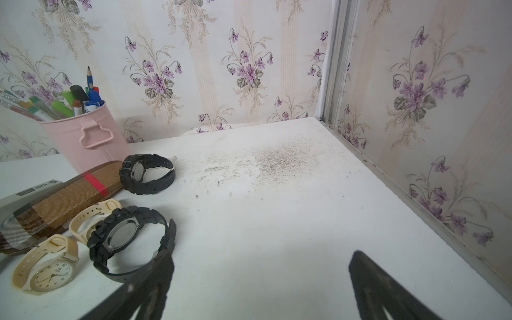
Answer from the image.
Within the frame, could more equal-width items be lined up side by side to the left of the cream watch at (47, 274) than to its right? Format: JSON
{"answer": "no"}
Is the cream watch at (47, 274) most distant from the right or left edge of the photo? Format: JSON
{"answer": "right"}
